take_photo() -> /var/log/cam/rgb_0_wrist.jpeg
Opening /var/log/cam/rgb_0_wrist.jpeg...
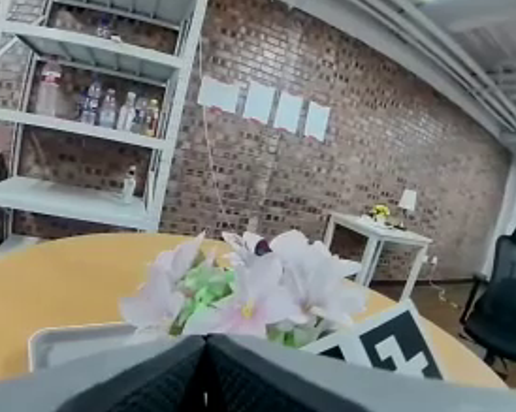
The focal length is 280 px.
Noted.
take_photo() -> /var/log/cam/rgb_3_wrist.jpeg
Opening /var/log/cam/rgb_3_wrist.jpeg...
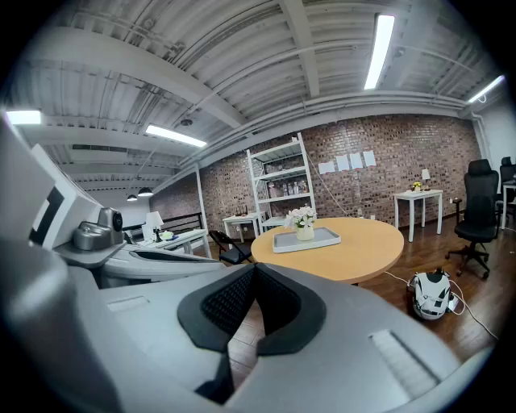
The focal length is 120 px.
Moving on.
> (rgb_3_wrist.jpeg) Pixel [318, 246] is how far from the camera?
Around 1.9 feet.
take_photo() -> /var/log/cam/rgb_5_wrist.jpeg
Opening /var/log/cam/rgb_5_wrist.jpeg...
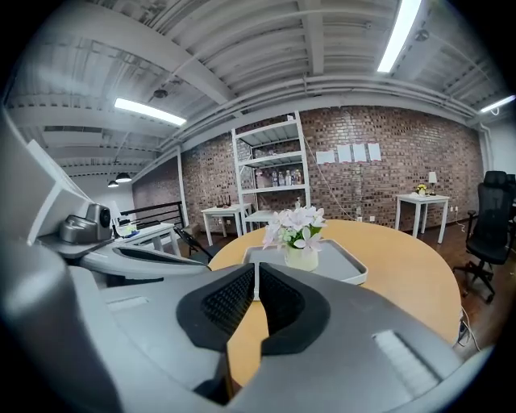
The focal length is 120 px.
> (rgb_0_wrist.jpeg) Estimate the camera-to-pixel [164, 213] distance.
Somewhere near 6.7 feet.
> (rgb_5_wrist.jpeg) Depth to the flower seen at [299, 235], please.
The flower seen at [299, 235] sits about 1.0 feet away.
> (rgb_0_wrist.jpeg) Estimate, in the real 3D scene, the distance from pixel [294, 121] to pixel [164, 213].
My estimate is 4.3 feet.
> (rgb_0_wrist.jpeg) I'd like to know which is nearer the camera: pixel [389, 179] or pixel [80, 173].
Pixel [80, 173] is in front.
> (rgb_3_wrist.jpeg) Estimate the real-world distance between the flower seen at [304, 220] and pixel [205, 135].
Looks like 10.9 feet.
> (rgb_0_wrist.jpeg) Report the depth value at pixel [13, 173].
Estimated at 4.8 feet.
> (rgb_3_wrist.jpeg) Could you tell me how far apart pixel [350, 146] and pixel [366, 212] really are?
Estimated: 4.3 feet.
